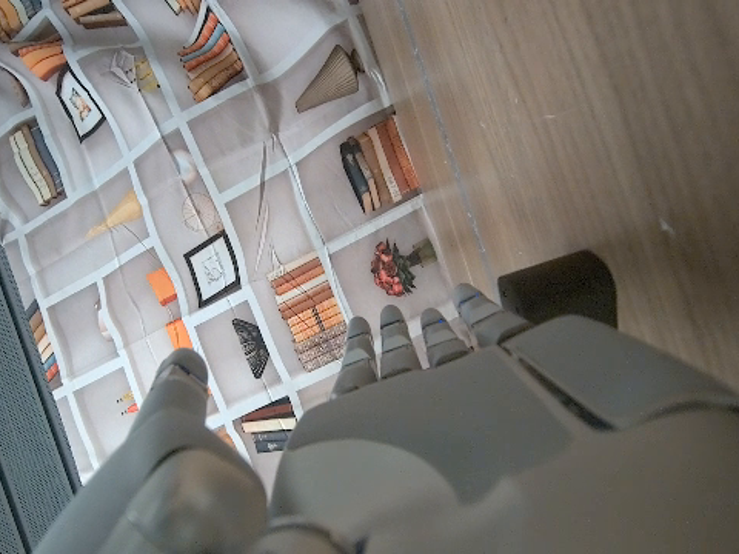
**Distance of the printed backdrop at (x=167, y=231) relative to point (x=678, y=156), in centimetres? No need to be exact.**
72 centimetres

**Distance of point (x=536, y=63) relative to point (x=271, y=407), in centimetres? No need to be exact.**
62 centimetres

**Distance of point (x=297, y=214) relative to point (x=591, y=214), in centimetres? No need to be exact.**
53 centimetres

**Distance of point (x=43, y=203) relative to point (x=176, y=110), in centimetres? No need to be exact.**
37 centimetres

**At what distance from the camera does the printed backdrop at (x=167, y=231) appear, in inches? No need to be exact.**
25 inches

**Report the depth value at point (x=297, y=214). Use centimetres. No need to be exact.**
62 centimetres

